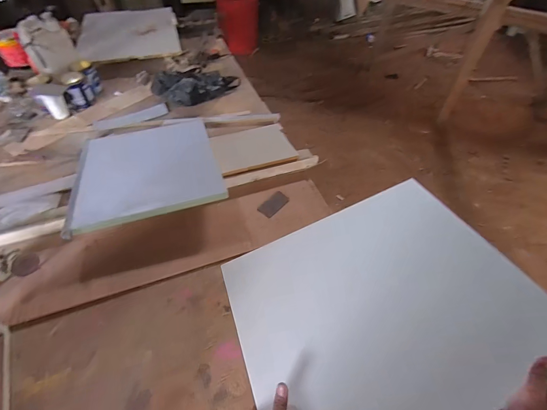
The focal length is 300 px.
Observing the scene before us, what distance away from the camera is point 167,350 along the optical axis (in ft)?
2.47

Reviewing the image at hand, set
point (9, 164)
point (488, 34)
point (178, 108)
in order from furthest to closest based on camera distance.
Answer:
point (488, 34), point (178, 108), point (9, 164)

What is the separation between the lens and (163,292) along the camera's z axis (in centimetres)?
84.6

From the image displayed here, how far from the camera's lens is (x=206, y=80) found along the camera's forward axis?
148.7 cm

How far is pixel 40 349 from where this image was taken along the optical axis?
74.0cm

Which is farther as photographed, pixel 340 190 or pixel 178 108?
pixel 340 190

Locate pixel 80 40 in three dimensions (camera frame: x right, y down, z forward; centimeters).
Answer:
(-107.6, -91.3, 167.7)

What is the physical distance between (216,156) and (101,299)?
611 millimetres

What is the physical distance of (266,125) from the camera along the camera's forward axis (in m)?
1.35

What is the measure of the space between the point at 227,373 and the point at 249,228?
0.43 meters

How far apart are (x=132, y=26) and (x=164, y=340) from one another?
1.90 meters

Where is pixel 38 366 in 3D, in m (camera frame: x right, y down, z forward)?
(-0.557, 0.384, 0.717)

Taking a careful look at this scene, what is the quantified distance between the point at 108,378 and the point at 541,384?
2.734 feet

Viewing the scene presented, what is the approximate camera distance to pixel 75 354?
0.74m

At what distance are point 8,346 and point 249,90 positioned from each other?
133.7cm

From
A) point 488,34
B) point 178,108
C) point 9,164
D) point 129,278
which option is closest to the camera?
point 129,278

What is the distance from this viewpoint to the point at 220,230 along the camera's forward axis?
986 millimetres

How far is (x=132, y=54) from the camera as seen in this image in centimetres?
168.3

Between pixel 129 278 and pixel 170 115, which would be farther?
pixel 170 115

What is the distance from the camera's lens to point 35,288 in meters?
0.84

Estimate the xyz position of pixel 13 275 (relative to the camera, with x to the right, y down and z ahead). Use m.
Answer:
(-0.736, 0.198, 0.853)

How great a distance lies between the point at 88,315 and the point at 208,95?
1027mm

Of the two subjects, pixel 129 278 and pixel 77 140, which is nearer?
pixel 129 278
